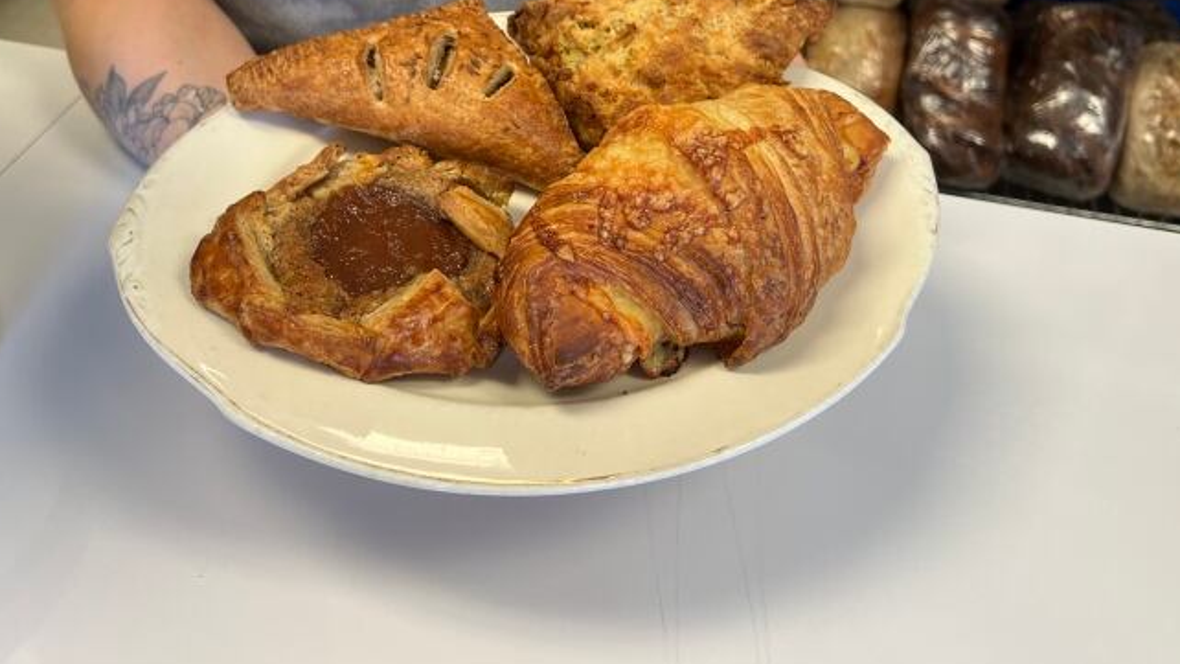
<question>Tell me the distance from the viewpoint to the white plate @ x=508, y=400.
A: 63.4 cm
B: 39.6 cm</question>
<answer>A</answer>
